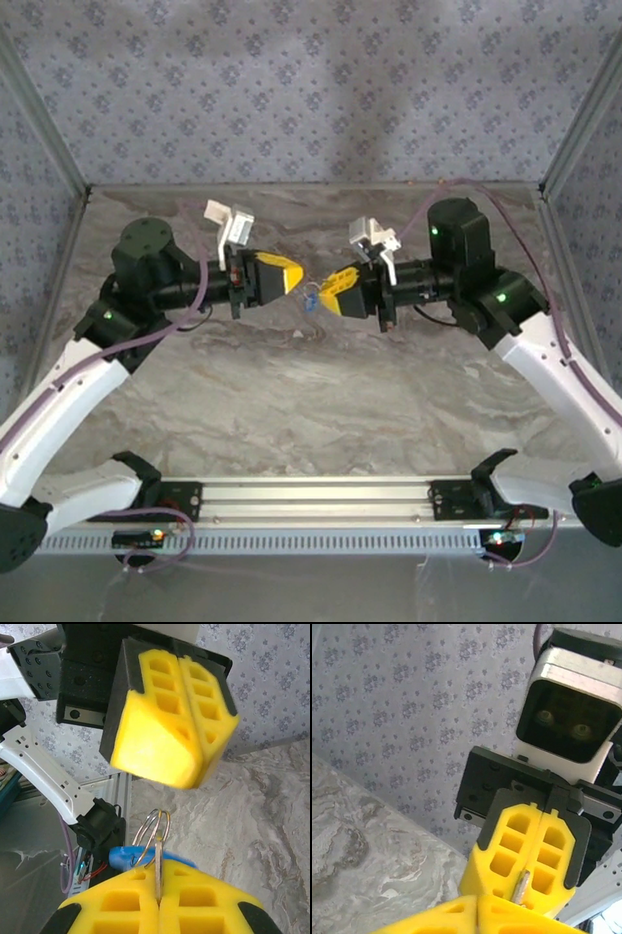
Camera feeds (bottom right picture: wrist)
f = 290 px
To center on the metal stub located at (522, 884), the arm must translate right.
The gripper's remaining advance to be level with the metal stub located at (522, 884) is 1.1 in.
